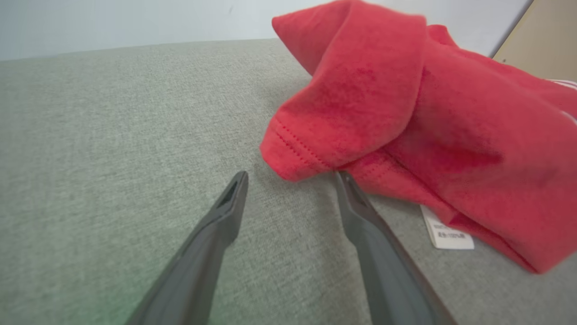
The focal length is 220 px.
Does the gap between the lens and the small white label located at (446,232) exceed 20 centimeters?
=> No.
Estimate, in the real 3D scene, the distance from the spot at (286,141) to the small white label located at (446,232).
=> 9.2 centimeters.
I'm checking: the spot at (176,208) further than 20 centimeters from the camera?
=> No.
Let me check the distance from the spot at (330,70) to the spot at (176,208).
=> 8.4 centimeters.
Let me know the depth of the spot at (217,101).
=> 14.8 centimeters.
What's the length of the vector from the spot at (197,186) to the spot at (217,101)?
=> 7.0 centimeters.
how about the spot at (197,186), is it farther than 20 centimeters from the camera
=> No.
